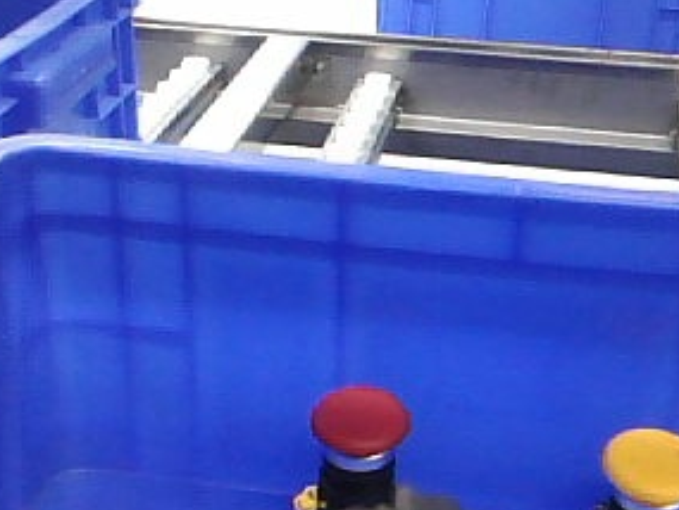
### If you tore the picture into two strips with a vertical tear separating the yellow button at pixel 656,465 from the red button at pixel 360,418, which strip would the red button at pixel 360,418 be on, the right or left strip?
left

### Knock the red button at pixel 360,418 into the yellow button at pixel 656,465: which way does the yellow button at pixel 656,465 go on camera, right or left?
right

